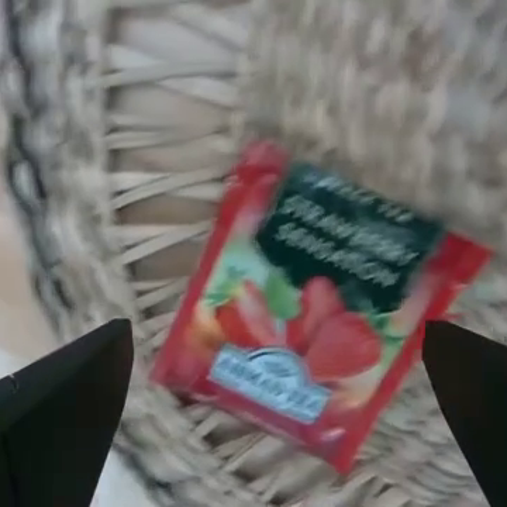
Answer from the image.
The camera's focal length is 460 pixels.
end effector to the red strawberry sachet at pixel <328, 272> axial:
0.015m
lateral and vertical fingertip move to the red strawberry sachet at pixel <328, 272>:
right 0.014m, up 0.009m
